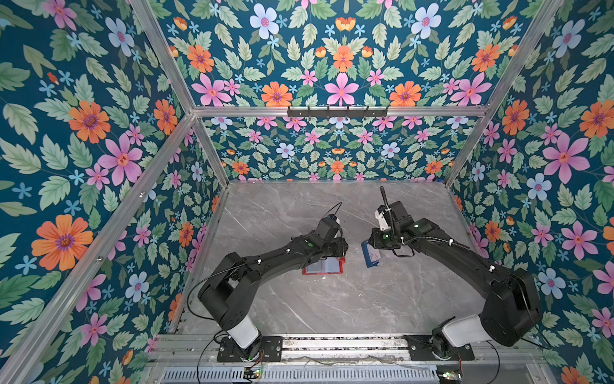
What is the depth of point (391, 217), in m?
0.681
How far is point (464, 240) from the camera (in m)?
1.013
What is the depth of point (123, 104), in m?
0.659
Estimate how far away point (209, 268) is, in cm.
94.1
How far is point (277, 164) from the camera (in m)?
1.195
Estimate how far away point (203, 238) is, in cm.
108.4
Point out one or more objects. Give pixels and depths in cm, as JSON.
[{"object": "black hook rack", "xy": [290, 113], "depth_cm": 93.4}]
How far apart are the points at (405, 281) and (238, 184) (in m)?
0.932
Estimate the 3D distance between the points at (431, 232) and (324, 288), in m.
0.477
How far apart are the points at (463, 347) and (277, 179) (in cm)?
105.4
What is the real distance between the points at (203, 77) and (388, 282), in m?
1.034
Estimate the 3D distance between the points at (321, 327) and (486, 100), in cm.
106.7
